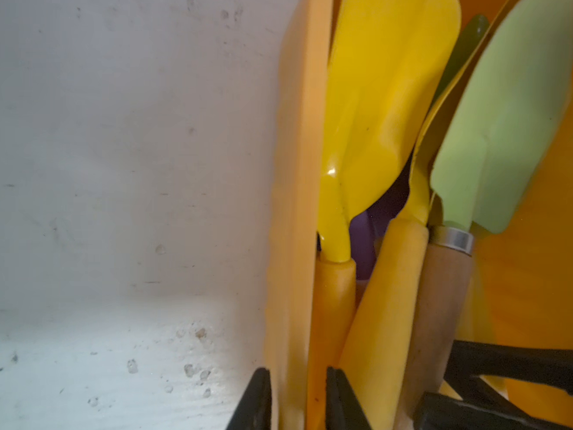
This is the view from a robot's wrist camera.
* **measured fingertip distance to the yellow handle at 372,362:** 0.037 m.
